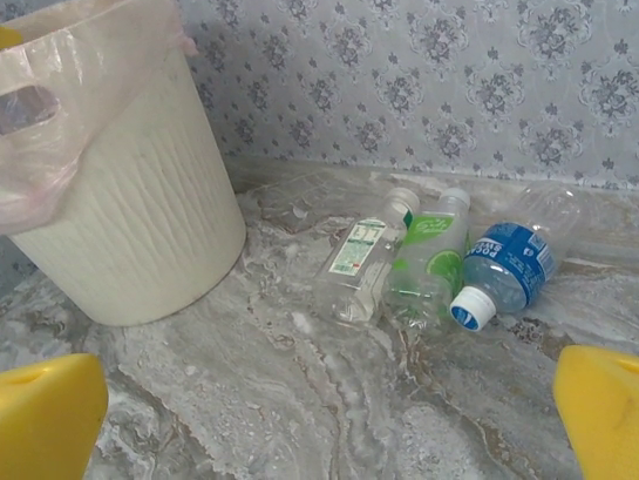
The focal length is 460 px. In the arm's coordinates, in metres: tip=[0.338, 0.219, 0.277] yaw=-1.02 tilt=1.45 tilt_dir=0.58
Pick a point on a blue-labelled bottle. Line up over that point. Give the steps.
Blue-labelled bottle: pixel (517, 256)
Where the gripper would land: below the picture
Offset right in the picture ≈ 0.109 m
Offset up in the picture ≈ 0.221 m
Picture right, in the arm's axes = (cos(yaw), sin(yaw)) = (cos(-1.02), sin(-1.02)) = (0.523, -0.852)
Picture up, in the arm's axes = (-sin(yaw), cos(yaw)) = (0.852, 0.523)
Move = offset right · picture right + offset up · picture up = 0.109 · (0.523, -0.852) + 0.221 · (0.852, 0.523) = (0.245, 0.023) m
Target = tip + move = (0.338, 0.219) + (0.245, 0.023) = (0.583, 0.242) m
Distance to move = √(0.245² + 0.023²) = 0.246 m
Lined up before the move (within 0.02 m)? 0.246 ≥ 0.02, so no
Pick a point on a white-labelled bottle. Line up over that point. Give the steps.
White-labelled bottle: pixel (353, 274)
Where the gripper would land: below the picture
Offset right in the picture ≈ -0.024 m
Offset up in the picture ≈ 0.238 m
Picture right, in the arm's axes = (cos(yaw), sin(yaw)) = (cos(-1.02), sin(-1.02)) = (0.523, -0.852)
Picture up, in the arm's axes = (-sin(yaw), cos(yaw)) = (0.852, 0.523)
Move = offset right · picture right + offset up · picture up = -0.024 · (0.523, -0.852) + 0.238 · (0.852, 0.523) = (0.190, 0.145) m
Target = tip + move = (0.338, 0.219) + (0.190, 0.145) = (0.528, 0.364) m
Distance to move = √(0.190² + 0.145²) = 0.239 m
Lined up before the move (within 0.02 m)? 0.239 ≥ 0.02, so no
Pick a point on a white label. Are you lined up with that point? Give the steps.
White label: pixel (366, 232)
Where the gripper would land: below the picture
Offset right in the picture ≈ -0.008 m
Offset up in the picture ≈ 0.289 m
Picture right, in the arm's axes = (cos(yaw), sin(yaw)) = (cos(-1.02), sin(-1.02)) = (0.523, -0.852)
Picture up, in the arm's axes = (-sin(yaw), cos(yaw)) = (0.852, 0.523)
Move = offset right · picture right + offset up · picture up = -0.008 · (0.523, -0.852) + 0.289 · (0.852, 0.523) = (0.242, 0.158) m
Target = tip + move = (0.338, 0.219) + (0.242, 0.158) = (0.580, 0.377) m
Distance to move = √(0.242² + 0.158²) = 0.289 m
Lined up (within 0.02 m)? 0.289 ≥ 0.02, so no
